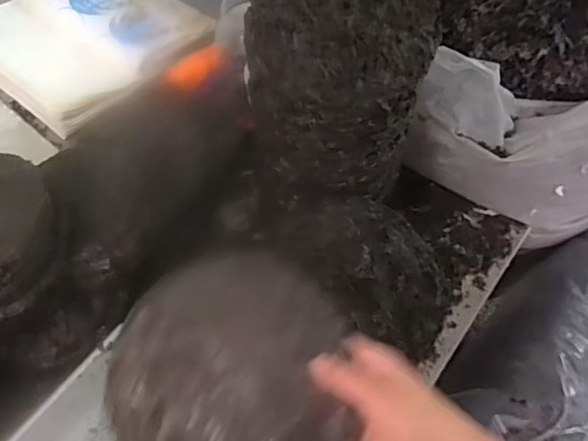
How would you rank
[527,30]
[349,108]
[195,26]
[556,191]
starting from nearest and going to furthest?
1. [349,108]
2. [527,30]
3. [556,191]
4. [195,26]

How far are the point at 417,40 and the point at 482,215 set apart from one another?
0.415 meters

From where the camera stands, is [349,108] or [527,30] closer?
[349,108]

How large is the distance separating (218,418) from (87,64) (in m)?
0.834

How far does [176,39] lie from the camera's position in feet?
3.310

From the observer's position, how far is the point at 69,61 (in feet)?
3.297

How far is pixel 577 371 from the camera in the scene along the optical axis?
821 mm

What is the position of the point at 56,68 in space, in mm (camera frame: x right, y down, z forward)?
(-490, -313, 998)

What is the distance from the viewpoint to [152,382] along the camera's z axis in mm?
430

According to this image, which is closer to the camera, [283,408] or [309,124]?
[283,408]

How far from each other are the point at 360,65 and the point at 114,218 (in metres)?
0.340

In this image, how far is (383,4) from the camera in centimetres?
57.5

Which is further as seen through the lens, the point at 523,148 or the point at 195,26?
the point at 195,26

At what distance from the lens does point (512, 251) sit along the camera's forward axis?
0.857 metres

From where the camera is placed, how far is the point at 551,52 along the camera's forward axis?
723 mm

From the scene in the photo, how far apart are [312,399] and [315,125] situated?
286mm

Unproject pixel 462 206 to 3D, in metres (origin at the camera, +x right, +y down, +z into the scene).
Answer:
(0.270, -0.027, 0.896)

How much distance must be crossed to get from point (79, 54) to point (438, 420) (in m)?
0.960

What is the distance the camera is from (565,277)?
960mm

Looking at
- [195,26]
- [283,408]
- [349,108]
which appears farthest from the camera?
[195,26]

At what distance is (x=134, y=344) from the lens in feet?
1.430

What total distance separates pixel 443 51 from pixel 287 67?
22.4 centimetres

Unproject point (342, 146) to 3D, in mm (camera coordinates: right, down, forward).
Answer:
(54, -87, 609)
